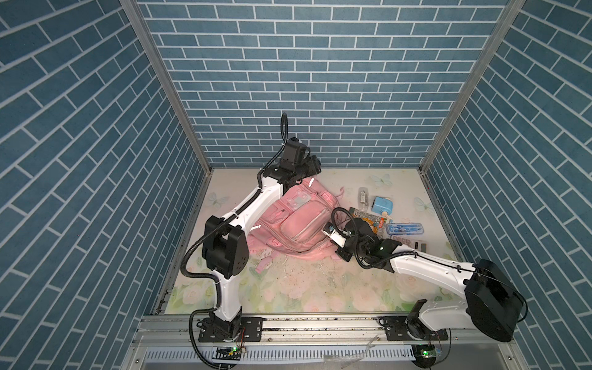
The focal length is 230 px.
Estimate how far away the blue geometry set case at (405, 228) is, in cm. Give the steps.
Endpoints: (387, 228), (423, 228)
Actual size ≈ 16.1 cm
Size in pixels = 423 - 387 = 36 px
Distance = focal length · actual size / size in pixels = 230 · 16.1 / 36 = 102.9 cm
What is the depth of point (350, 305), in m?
0.807
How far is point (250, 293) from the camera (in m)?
0.827
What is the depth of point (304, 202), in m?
1.035
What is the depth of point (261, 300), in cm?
81.5
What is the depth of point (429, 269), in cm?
51.7
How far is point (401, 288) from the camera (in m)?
0.845
